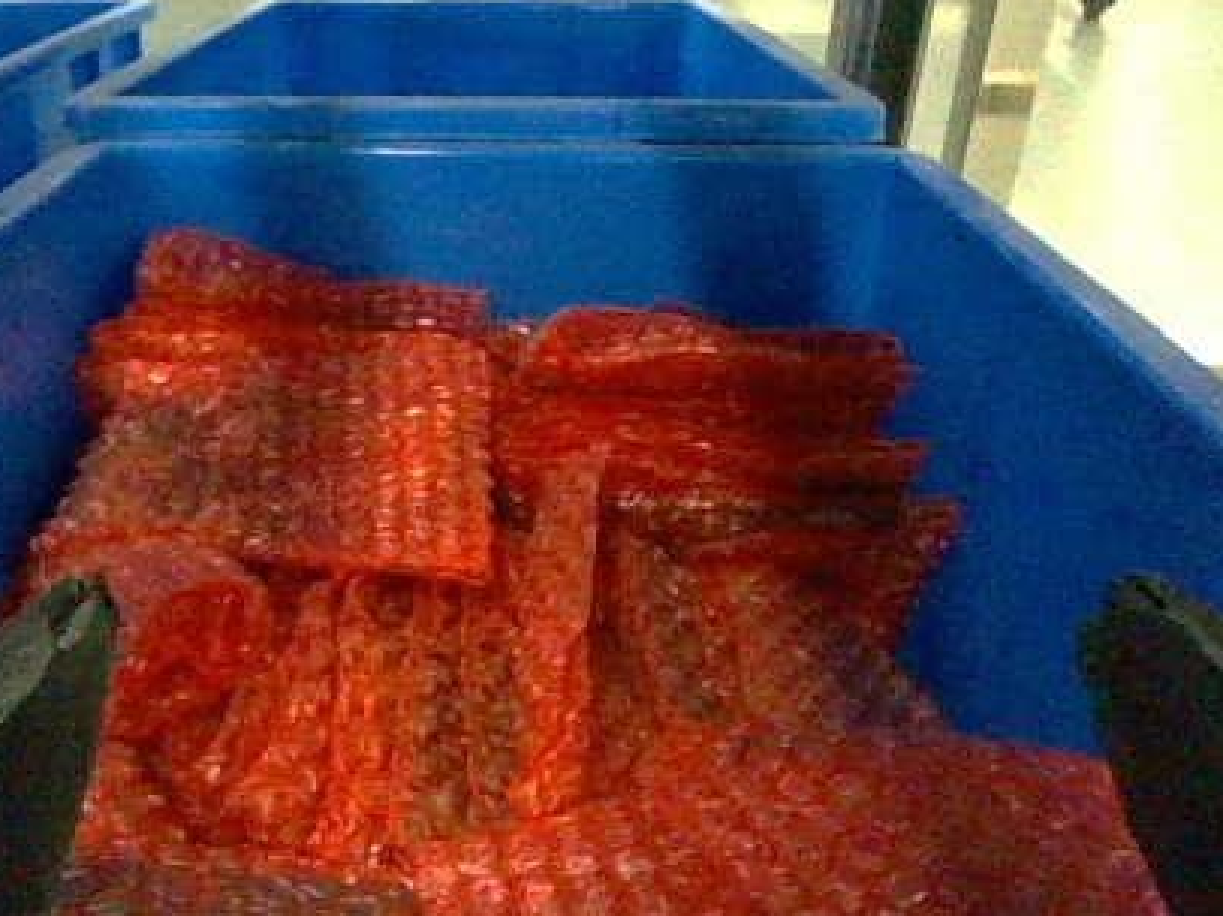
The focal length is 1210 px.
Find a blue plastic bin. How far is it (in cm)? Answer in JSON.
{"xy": [356, 73], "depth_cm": 93.4}
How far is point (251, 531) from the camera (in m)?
0.353
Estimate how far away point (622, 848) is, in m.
0.240
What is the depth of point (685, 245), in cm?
50.8
